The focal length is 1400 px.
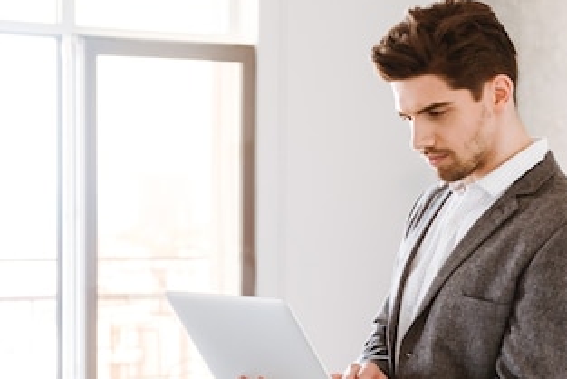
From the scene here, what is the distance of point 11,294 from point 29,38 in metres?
1.00

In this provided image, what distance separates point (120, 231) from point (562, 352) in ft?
13.0

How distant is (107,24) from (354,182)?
1.35 meters

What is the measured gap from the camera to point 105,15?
565cm

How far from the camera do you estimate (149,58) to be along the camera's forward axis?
5.69 metres

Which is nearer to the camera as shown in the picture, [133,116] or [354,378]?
[354,378]

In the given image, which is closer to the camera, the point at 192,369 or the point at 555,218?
the point at 555,218

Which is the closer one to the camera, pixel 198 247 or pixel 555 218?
pixel 555 218

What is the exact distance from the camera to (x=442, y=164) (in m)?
1.93

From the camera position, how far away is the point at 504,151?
6.36ft

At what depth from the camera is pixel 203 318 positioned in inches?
76.3

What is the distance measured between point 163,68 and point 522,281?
4.03 meters

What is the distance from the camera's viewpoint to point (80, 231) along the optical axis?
18.2ft

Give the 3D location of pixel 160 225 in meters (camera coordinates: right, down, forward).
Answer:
(-0.50, 0.15, 5.74)

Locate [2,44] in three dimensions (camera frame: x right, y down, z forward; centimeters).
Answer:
(-108, -56, 541)

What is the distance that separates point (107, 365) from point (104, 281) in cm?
34

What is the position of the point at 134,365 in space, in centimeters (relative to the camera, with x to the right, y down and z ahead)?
(-60, 71, 568)

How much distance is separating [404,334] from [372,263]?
14.4 feet

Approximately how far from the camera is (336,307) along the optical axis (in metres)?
6.21

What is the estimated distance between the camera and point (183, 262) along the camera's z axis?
5.82 meters

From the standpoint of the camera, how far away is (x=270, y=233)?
6.00 meters
